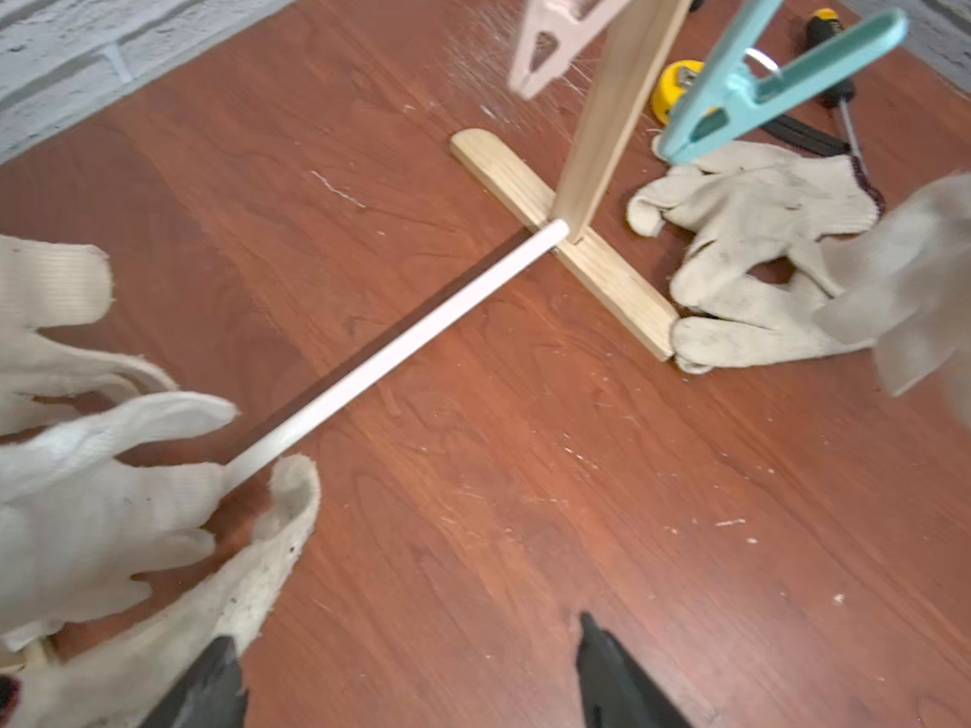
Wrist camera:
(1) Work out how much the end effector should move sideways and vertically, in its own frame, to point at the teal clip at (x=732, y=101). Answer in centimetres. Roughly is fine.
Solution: Shift 9 centimetres right and 8 centimetres up.
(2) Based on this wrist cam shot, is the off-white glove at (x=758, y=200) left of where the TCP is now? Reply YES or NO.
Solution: NO
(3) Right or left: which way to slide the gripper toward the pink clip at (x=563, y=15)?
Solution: The answer is right.
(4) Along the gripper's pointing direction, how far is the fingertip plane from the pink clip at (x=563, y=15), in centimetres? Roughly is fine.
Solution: 12 centimetres.
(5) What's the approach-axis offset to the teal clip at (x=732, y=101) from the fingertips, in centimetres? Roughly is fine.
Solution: About 10 centimetres along the axis.
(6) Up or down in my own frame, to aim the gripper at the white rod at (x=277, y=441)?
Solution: It's down in the gripper's frame.
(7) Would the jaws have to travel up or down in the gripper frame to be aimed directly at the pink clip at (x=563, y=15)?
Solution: The gripper should go up.
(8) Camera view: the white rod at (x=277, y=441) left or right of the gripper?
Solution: From what I can see, left.
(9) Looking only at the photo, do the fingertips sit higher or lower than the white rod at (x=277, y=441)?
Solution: In the photo, the fingertips appear lower than the white rod at (x=277, y=441).
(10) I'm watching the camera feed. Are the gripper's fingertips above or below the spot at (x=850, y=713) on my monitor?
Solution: In the image, the gripper's fingertips are above the spot at (x=850, y=713).
